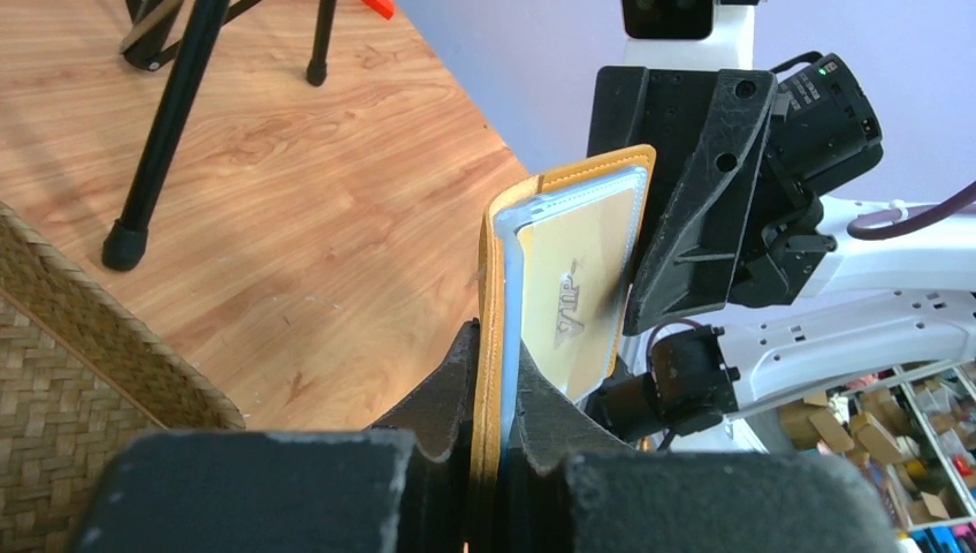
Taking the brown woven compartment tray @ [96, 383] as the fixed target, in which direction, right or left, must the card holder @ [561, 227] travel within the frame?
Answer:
Left
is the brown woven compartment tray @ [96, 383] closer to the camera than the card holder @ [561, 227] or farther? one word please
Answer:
Farther
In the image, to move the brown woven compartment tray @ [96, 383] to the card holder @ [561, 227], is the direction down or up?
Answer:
Up
